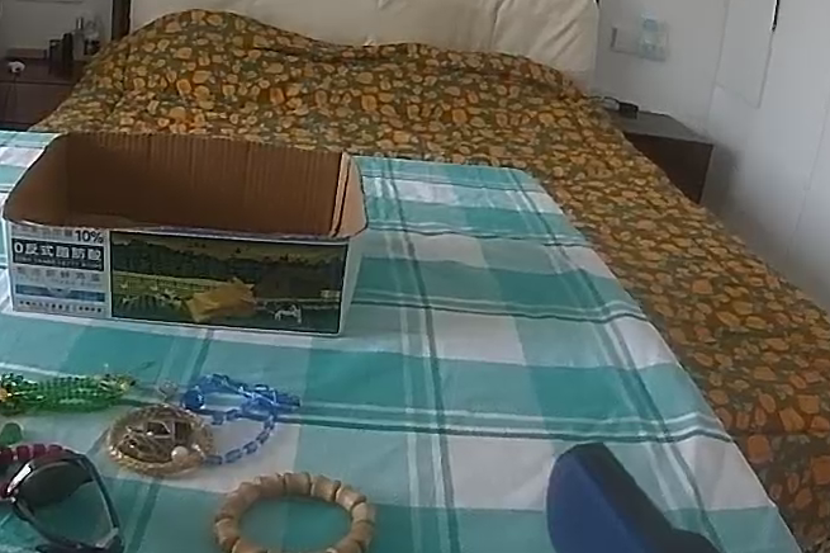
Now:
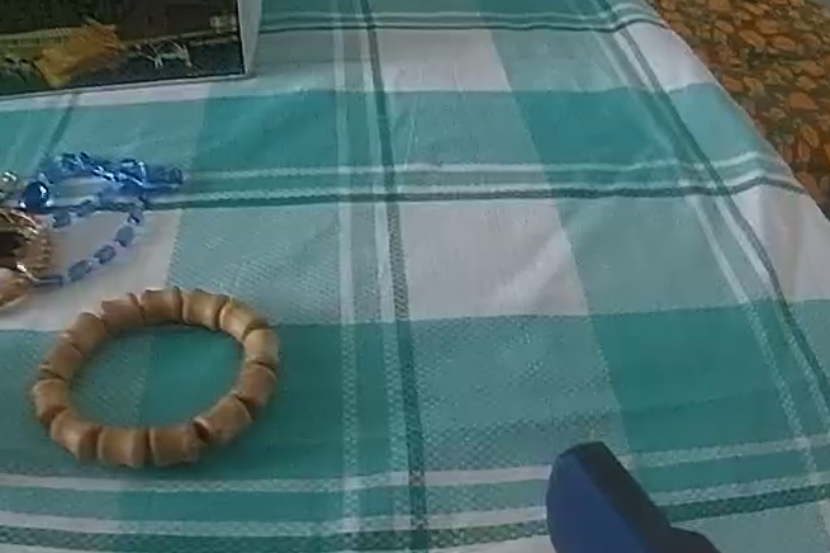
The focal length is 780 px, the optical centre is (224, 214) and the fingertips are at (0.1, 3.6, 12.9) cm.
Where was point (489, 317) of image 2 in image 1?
[505, 509]
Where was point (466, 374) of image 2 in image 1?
[490, 539]
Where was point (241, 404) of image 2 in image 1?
[355, 543]
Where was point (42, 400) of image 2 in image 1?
[223, 532]
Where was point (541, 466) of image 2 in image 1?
out of view
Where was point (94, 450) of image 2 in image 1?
out of view
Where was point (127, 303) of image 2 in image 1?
[275, 479]
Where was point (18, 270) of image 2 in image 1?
[194, 449]
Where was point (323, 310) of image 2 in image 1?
[399, 496]
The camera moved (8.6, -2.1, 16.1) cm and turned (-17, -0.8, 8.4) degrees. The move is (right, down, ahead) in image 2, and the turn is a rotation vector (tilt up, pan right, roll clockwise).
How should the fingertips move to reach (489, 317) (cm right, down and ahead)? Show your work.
Same point in image 1: (505, 509)
Lens distortion: too large to triangulate
Depth by eye ≈ 29.5 cm
Right of the camera ≈ 10.5 cm
Down from the camera ≈ 4.1 cm
From the fingertips = (right, down, depth) − fingertips = (10.5, 4.1, 29.5) − (0.1, 3.6, 12.9) = (10.4, 0.5, 16.6) cm
Is that point where the fingertips would close? no
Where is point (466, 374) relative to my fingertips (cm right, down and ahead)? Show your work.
Same point in image 1: (490, 539)
Lens distortion: too large to triangulate
Depth by eye ≈ 27.5 cm
Right of the camera ≈ 9.0 cm
Down from the camera ≈ 5.9 cm
From the fingertips = (right, down, depth) − fingertips = (9.0, 5.9, 27.5) − (0.1, 3.6, 12.9) = (8.9, 2.3, 14.6) cm
Is that point where the fingertips would close? no
